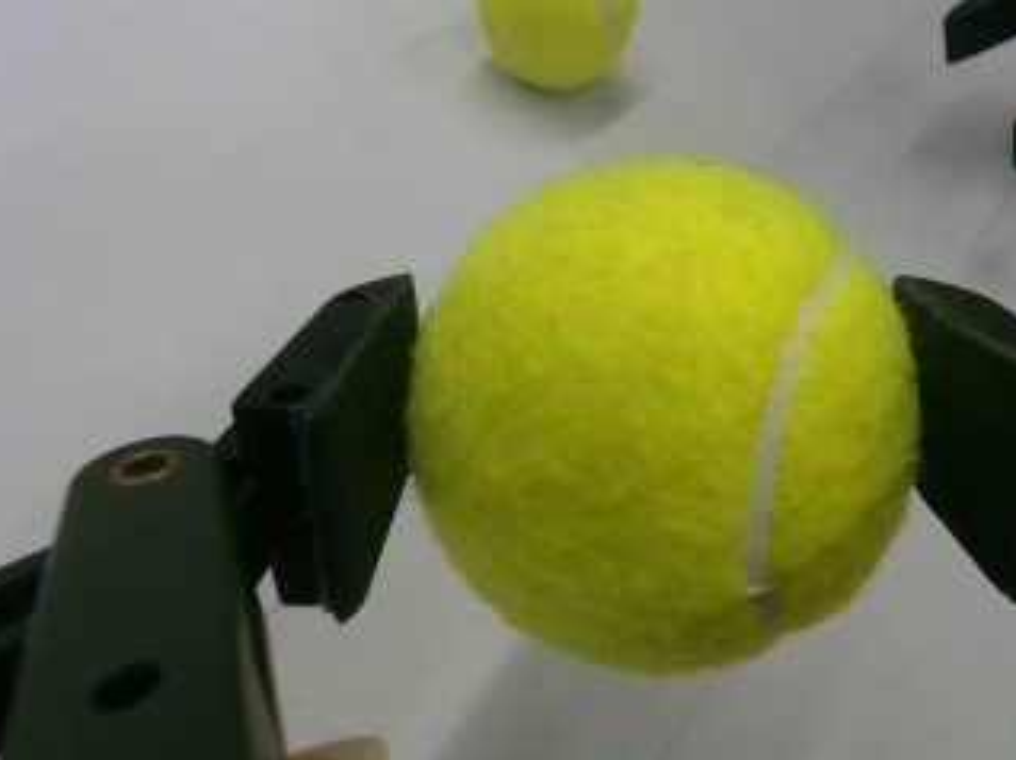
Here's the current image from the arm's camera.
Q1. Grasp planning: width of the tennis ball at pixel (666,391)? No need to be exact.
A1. About 66 mm

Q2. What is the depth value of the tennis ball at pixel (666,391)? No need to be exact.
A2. About 76 mm

